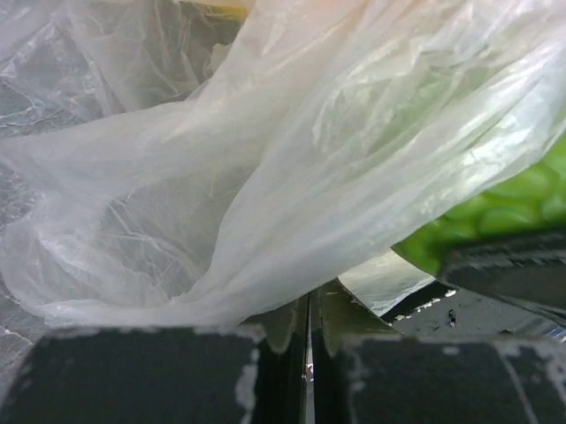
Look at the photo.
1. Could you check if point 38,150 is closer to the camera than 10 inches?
Yes.
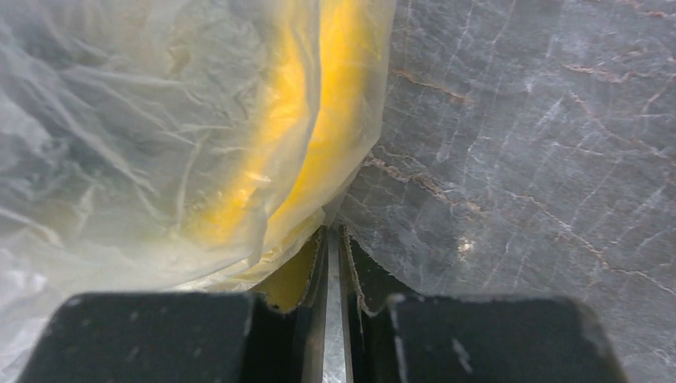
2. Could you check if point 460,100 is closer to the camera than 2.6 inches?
No.
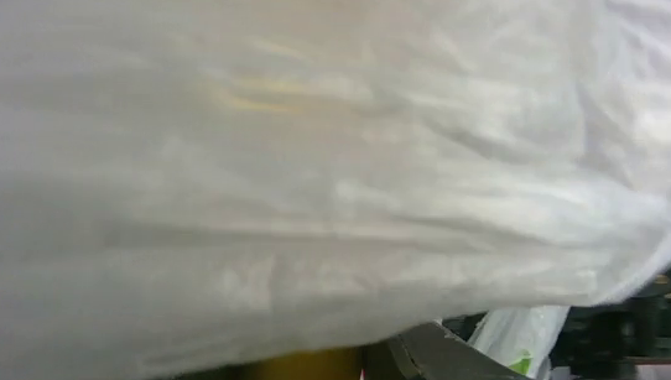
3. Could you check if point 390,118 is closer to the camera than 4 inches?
No.
